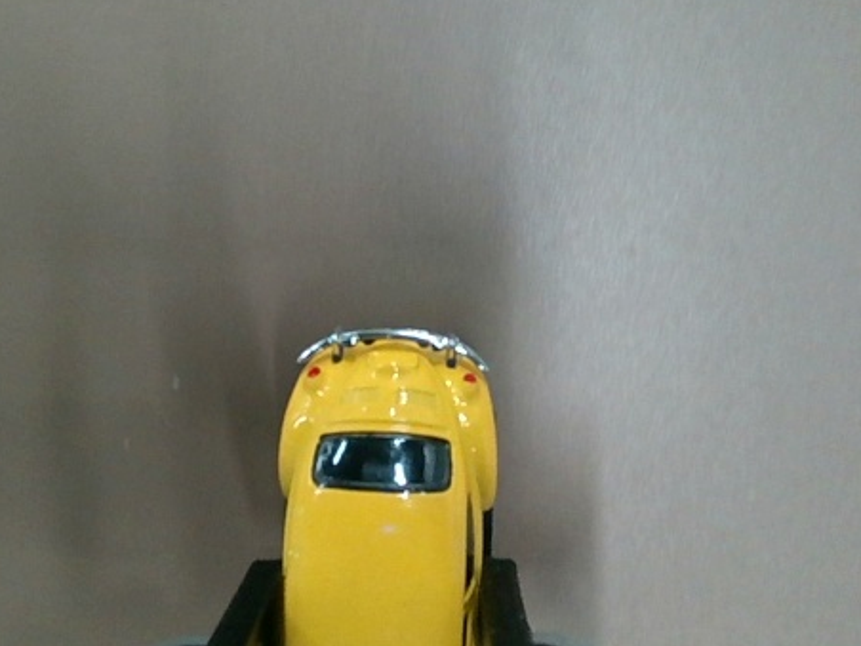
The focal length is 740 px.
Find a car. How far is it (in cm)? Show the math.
Location: (389, 431)
Opposite edges: (284, 547), (484, 551)
Apparent size = √((484 − 284)² + (551 − 547)²) = 200 px
Actual size ≈ 3.8 cm
Distance from the camera = focal length × actual size / apparent size = 740 × 3.8 / 200 = 14.1 cm
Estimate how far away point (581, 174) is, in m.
0.158
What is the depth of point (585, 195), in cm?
15.9
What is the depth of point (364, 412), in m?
0.137
